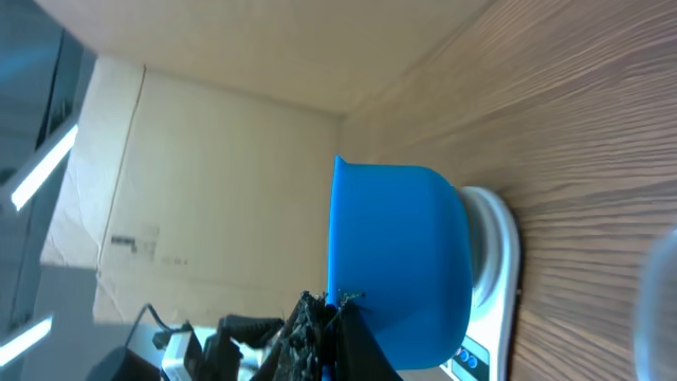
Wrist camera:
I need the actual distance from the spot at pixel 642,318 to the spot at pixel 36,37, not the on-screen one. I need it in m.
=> about 3.42 m
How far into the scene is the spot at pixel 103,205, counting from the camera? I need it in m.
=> about 0.98 m
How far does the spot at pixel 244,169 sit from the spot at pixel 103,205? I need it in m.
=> about 0.41 m
